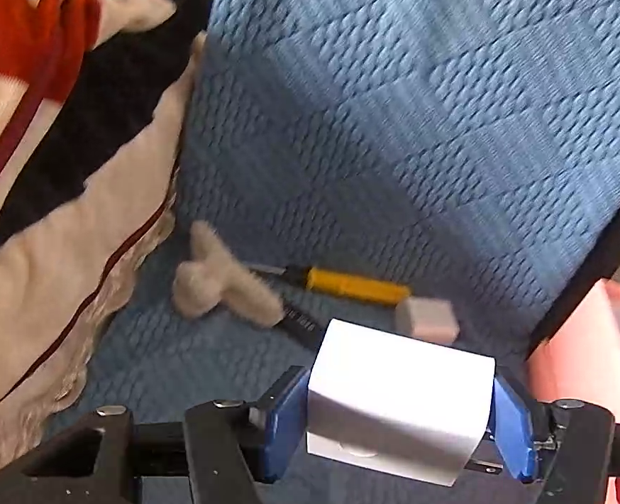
Q: I want to know how far the white charger block seen at (401, 402) is from the camera.
A) 244 millimetres
B) 70 millimetres
C) 131 millimetres
A: C) 131 millimetres
Q: Would you say the fuzzy white toy seen at (220, 280) lies more than 900 millimetres from where the camera is?
A) No
B) Yes
A: A) No
Q: How much extra depth does the white eraser-like block seen at (425, 319) have over the surface at (57, 199)?
A) 161 millimetres
B) 243 millimetres
A: A) 161 millimetres
